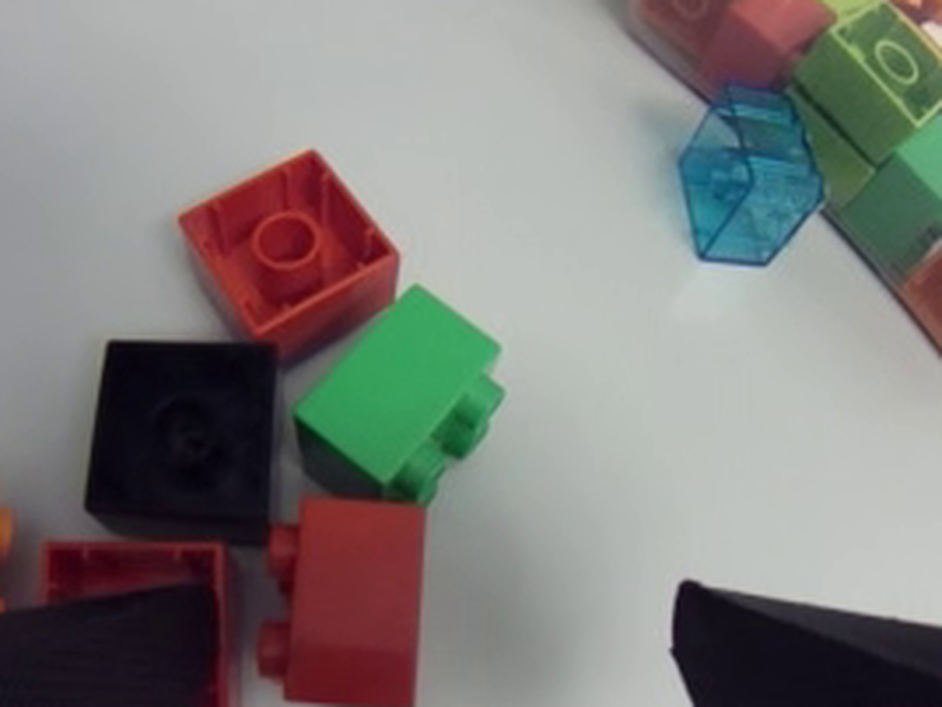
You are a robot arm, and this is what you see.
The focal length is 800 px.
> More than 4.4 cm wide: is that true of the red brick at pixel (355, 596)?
no
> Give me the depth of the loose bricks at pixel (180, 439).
13.2 cm
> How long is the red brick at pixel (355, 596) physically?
3.1 cm
